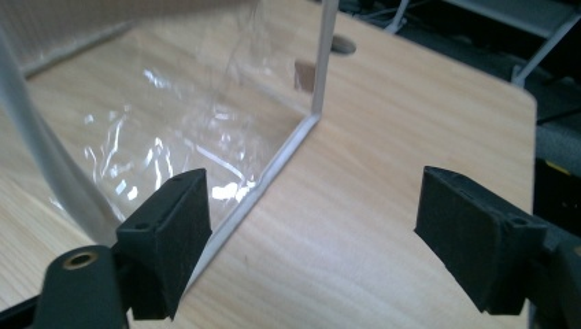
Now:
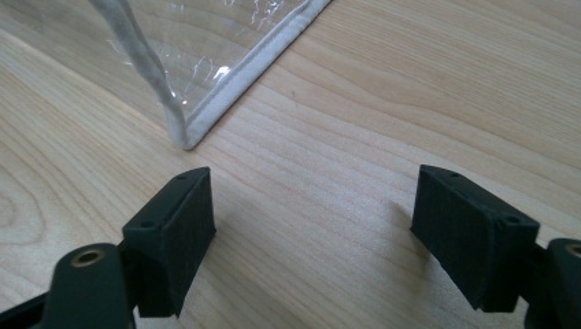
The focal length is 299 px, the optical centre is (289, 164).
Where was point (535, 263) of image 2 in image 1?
on the gripper
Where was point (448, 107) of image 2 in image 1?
[347, 270]
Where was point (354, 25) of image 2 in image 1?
[291, 197]
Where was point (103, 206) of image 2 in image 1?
out of view
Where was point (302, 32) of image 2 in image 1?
[255, 203]
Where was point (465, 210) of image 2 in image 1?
on the gripper
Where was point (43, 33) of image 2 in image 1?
[58, 196]
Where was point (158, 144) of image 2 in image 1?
hidden
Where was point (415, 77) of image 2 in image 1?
[328, 244]
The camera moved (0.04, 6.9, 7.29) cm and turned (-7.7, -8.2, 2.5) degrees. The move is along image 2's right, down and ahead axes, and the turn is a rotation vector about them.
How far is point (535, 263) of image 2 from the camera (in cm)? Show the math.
Same point in image 1: it moves with the camera, so can't triangulate
Estimated depth ≈ 6.1 cm
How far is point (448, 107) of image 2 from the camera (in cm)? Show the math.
Same point in image 1: (347, 270)
Lens distortion: small
Corrected for the turn = (347, 270) rotated by (7.7, 8.2, -2.5) degrees = (394, 226)
Parallax in y = 226 − 107 = 119 px
Pixels from centre = 226 − 164 = 62 px
Depth = (focal length × move down − pixels from centre × move ahead) ÷ parallax = (299 × 6.9 − 62 × 7.29) ÷ 119 = (2063.1 − 451.98) ÷ 119 = 1611.12 ÷ 119 = 13.5 cm
